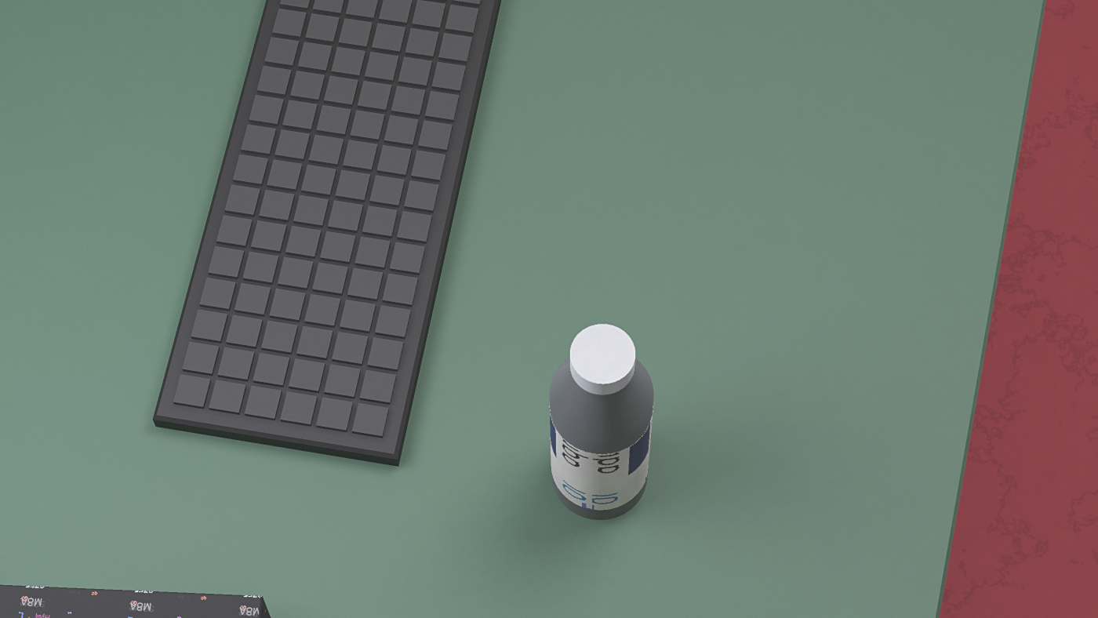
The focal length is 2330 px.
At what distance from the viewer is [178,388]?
1.212 m

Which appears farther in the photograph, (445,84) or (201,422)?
(445,84)

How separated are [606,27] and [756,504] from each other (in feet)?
0.977

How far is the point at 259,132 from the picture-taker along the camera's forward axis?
4.189 feet

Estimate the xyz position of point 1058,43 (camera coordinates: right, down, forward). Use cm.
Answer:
(52.3, -27.3, 239.1)

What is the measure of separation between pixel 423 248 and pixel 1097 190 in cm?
123.9

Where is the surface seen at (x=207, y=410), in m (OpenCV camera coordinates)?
(-0.178, 0.053, 1.210)

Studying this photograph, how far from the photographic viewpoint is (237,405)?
1208 mm

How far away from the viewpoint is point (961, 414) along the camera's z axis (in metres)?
1.220

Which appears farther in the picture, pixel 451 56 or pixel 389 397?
pixel 451 56

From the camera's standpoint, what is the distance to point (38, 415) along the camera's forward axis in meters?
1.225

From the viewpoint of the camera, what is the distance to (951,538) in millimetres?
1192

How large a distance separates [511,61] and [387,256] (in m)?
0.146

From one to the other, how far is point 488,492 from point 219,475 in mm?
140

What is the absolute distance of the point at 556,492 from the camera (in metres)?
1.200

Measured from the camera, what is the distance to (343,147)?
4.185ft

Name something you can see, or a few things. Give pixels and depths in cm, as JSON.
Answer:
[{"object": "bottle", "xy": [601, 425], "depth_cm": 109.2}]
